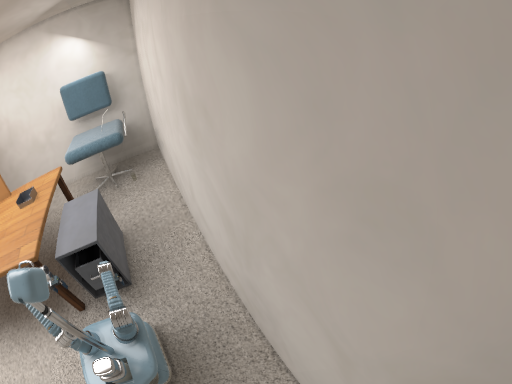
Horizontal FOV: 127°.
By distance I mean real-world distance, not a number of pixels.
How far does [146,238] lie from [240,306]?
1.178 metres

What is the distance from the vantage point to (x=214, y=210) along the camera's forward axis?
1.134 metres

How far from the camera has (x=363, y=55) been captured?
188 mm

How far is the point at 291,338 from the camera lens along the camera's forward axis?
2.651 feet

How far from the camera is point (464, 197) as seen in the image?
0.482 ft

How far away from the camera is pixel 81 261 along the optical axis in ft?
4.780

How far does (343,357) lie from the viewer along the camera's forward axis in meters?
0.458

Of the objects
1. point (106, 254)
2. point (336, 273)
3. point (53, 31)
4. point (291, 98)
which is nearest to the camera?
point (291, 98)

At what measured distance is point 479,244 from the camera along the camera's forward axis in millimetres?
139

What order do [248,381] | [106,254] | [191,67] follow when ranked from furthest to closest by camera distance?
[106,254] > [248,381] > [191,67]

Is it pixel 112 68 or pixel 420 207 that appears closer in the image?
pixel 420 207

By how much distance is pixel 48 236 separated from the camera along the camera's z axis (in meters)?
2.084

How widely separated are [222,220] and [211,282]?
91.4 centimetres

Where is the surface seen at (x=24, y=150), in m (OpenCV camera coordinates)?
(-3.612, -0.647, 2.270)

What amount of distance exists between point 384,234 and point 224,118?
1.546ft

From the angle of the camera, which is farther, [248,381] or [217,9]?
[248,381]

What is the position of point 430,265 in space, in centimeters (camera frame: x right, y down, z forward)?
(19.5, 8.2, 19.8)

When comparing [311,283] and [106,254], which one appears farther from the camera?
[106,254]

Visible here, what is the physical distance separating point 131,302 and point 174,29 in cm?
188.3

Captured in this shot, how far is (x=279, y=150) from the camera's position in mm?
404

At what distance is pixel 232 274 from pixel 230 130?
3.656ft

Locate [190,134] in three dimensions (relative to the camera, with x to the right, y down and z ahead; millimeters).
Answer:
(-301, -264, 1013)

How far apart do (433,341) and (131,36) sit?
3.872m
